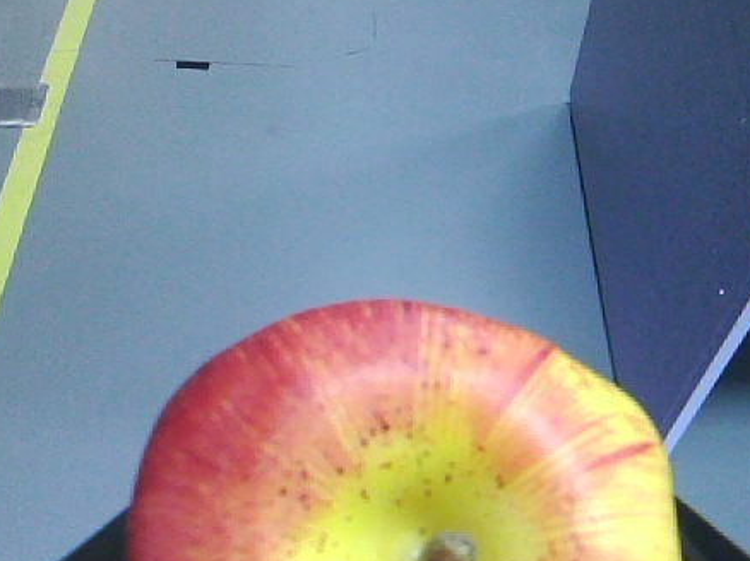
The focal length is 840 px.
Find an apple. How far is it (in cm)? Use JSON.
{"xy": [404, 546], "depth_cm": 9.6}
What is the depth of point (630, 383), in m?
1.191
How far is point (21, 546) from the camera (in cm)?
109.1
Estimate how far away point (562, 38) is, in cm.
170.7
